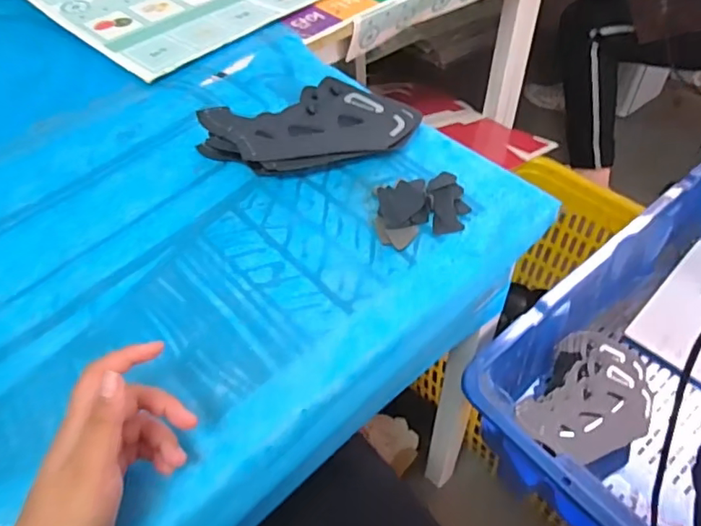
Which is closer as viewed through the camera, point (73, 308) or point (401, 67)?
point (73, 308)

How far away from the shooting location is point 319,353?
431mm

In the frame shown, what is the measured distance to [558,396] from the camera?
2.281 feet

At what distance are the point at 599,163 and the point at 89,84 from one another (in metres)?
1.282

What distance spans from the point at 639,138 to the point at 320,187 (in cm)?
184.6

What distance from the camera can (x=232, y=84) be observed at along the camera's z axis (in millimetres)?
697

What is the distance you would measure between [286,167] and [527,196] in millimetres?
238

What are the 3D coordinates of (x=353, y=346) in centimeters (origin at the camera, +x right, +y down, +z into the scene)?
(0.2, 6.6, 43.4)

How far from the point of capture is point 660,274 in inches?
36.14

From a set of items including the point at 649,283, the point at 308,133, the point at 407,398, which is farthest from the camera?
the point at 407,398

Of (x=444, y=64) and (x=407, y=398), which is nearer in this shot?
(x=407, y=398)

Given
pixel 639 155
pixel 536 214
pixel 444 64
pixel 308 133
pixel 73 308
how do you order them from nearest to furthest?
pixel 73 308 < pixel 536 214 < pixel 308 133 < pixel 639 155 < pixel 444 64

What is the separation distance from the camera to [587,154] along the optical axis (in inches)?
59.14

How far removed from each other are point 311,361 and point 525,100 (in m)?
1.889

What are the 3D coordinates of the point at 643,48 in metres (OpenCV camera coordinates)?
(0.714, -0.522, 1.344)

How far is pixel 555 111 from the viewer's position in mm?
1987

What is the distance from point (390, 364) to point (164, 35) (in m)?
0.600

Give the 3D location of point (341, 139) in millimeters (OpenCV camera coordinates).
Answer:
(-9, -127, 568)

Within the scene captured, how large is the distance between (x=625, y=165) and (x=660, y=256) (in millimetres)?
1297

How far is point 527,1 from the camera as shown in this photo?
1.155 meters

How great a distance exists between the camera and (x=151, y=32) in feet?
2.584

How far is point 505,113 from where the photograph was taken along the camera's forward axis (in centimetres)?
134.1

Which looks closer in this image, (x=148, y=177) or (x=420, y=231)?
(x=420, y=231)
